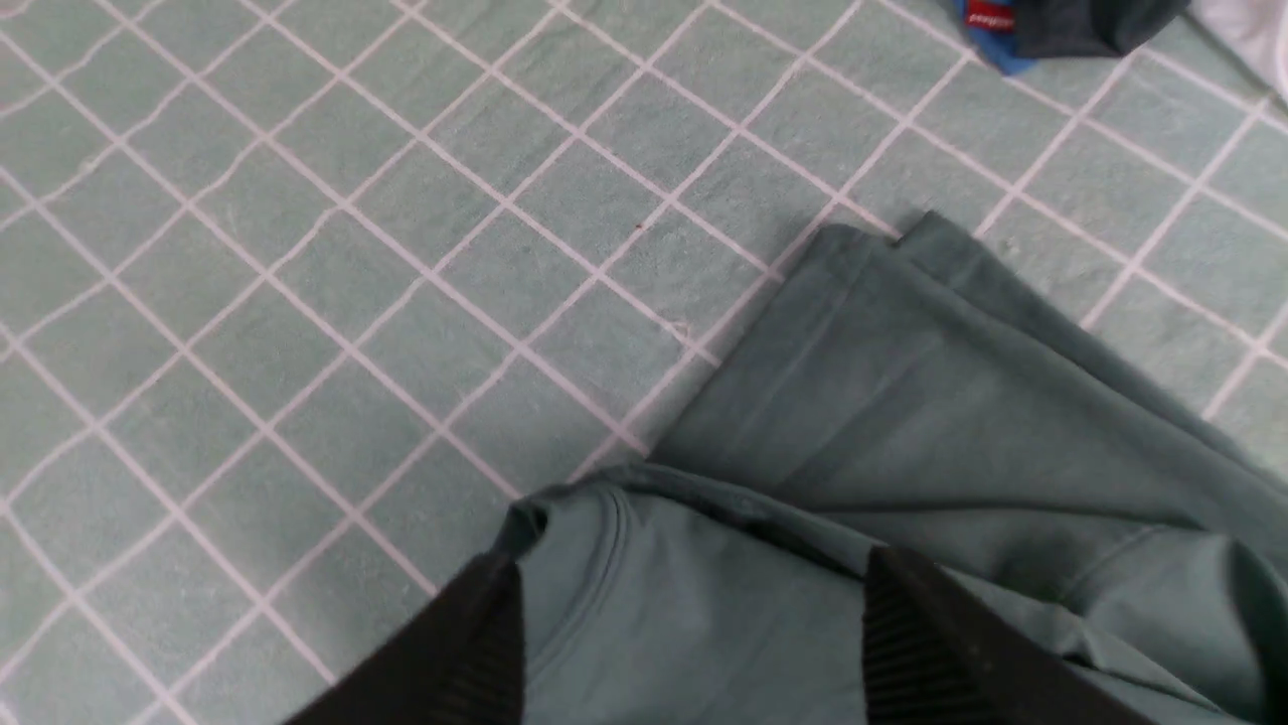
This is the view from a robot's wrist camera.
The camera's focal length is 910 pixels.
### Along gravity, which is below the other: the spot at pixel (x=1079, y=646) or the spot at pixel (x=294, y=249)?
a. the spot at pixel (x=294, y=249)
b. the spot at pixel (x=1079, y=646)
a

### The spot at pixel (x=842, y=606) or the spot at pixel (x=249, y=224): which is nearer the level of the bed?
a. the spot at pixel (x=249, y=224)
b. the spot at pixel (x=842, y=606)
a

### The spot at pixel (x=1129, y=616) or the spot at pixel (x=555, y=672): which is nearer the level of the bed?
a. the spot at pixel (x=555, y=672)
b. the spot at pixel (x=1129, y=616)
b

